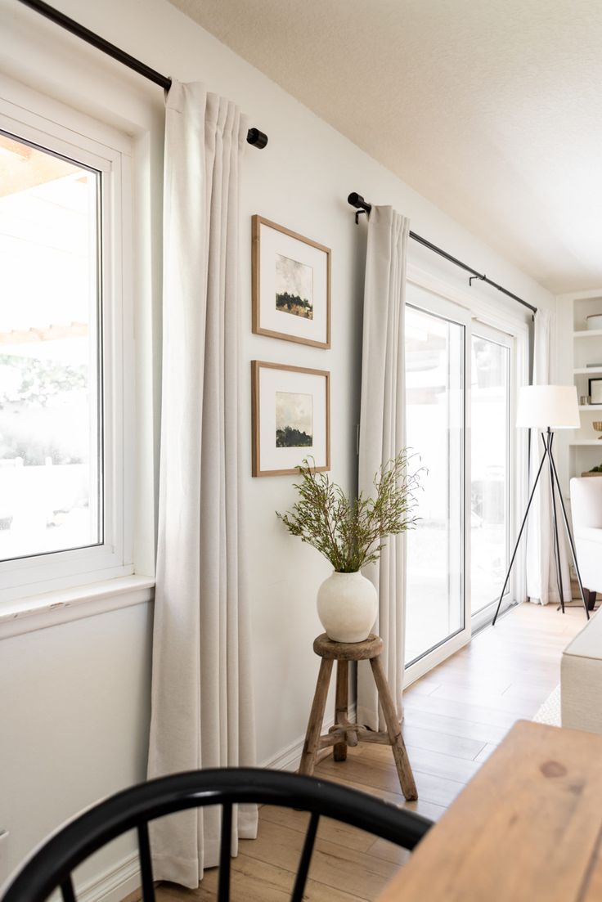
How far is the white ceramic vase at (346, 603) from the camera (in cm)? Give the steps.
Endpoints: (346, 573), (346, 643)
Actual size ≈ 25.2 cm
Apparent size = 643 − 573 = 70 px
Focal length ≈ 710 px
Distance = focal length × actual size / apparent size = 710 × 25.2 / 70 = 255.6 cm
